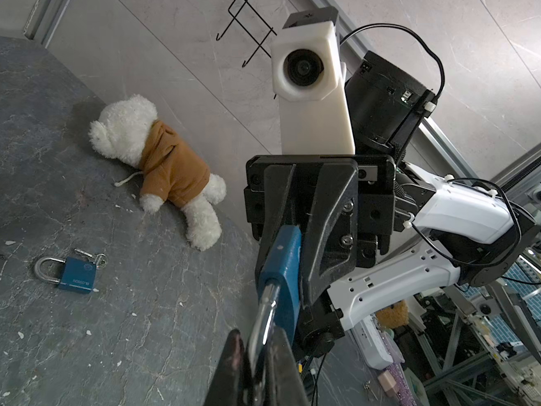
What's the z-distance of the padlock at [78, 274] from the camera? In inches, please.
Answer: 13.1 inches.
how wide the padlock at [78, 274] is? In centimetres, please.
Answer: 3.5 centimetres.
